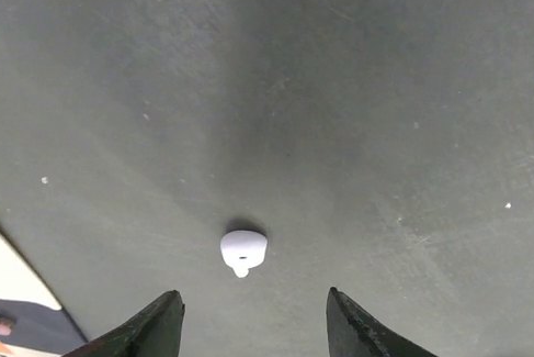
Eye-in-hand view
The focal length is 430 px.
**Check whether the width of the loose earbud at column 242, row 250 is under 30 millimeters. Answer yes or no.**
yes

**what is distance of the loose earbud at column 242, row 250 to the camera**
0.164 meters

